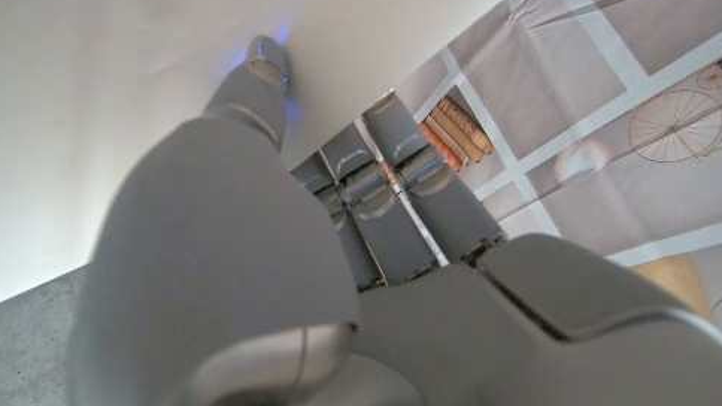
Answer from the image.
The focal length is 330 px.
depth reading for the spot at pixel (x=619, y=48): 14.8 inches
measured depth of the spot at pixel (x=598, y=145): 16.2 inches
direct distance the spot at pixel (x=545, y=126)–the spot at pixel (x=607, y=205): 4.3 inches
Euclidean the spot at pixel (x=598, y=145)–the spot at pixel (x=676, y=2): 5.1 inches
